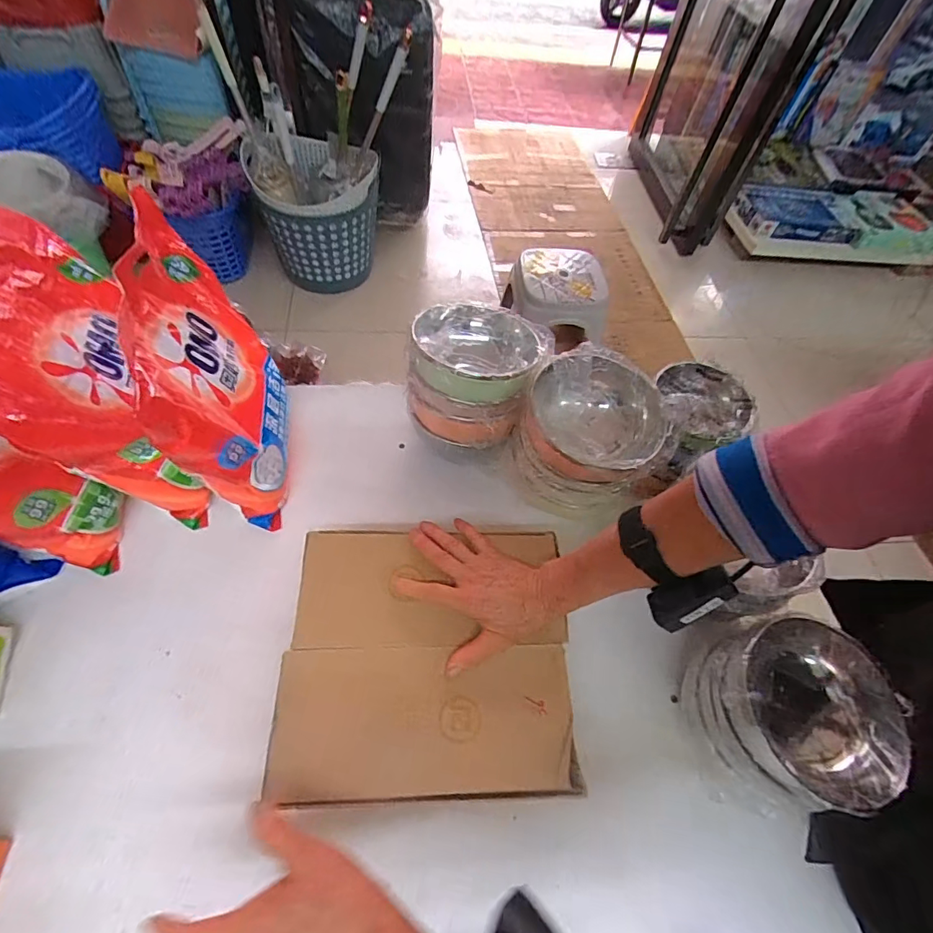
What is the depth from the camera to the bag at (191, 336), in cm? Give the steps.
Edge pixels: (135, 187), (275, 529)
True size parallel to the image plane ≈ 45.9 cm
Size in pixels = √((275 − 135)² + (529 − 187)²) = 370 px
Focal length ≈ 470 px
Depth = focal length × true size ÷ size in pixels = 470 × 45.9 ÷ 370 = 58.3 cm
